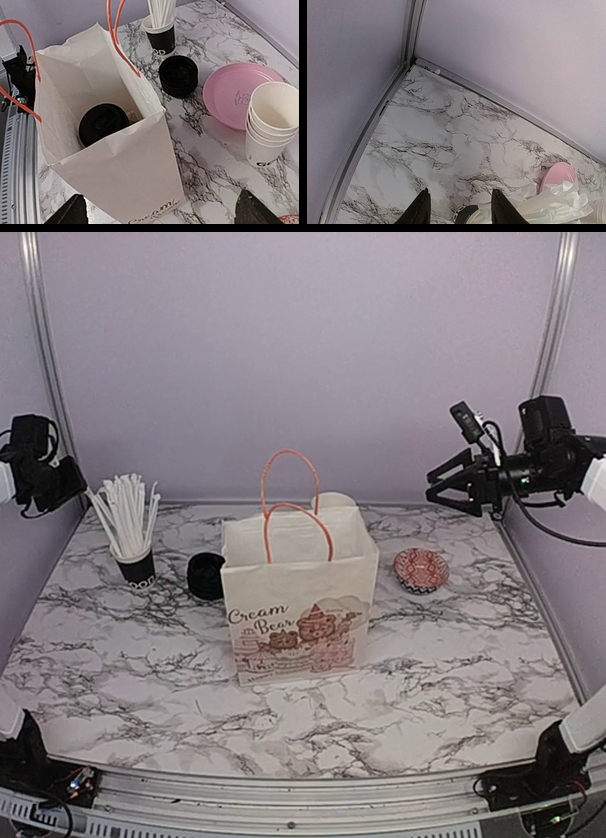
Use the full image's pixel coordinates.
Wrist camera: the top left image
The sideways correction needed to align the end effector with the paper bag at column 117, row 178 is 4.4 cm left.
Along the tool axis, the paper bag at column 117, row 178 sits beyond the tool tip by 10.3 cm.
